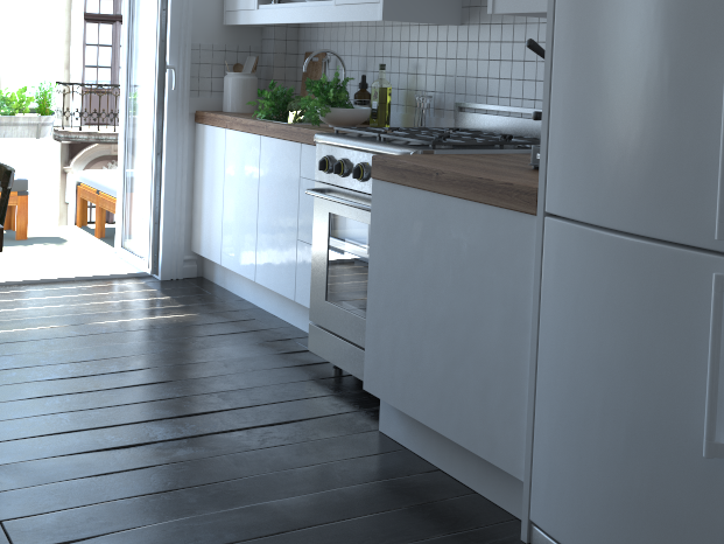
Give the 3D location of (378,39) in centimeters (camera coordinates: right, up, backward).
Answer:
(8, 107, -466)

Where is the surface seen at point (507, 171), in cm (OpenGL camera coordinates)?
(41, 28, -286)

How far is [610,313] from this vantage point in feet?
7.59

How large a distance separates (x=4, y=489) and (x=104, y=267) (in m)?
2.76

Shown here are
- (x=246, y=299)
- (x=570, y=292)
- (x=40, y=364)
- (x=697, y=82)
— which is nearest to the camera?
(x=697, y=82)

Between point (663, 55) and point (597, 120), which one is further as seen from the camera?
point (597, 120)

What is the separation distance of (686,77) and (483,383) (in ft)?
3.42

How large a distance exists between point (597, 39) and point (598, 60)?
48 millimetres

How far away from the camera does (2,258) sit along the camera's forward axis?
214 inches

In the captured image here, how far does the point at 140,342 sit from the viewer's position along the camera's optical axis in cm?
421

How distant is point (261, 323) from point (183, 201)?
1.04 metres

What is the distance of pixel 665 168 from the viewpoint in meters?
2.14

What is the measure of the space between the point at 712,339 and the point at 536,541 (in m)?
0.82

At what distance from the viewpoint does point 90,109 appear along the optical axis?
41.6 ft

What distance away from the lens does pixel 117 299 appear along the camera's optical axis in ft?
16.1

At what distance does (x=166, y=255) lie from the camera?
5330 mm

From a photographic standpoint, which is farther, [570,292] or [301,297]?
[301,297]

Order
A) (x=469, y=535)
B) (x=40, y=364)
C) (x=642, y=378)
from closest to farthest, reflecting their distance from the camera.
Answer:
(x=642, y=378), (x=469, y=535), (x=40, y=364)

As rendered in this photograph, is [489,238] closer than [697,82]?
No

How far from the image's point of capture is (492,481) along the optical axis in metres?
2.90

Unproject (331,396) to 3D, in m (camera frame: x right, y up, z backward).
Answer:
(-0.11, -0.42, -3.69)

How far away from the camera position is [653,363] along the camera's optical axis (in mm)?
2224

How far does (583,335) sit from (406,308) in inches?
30.3
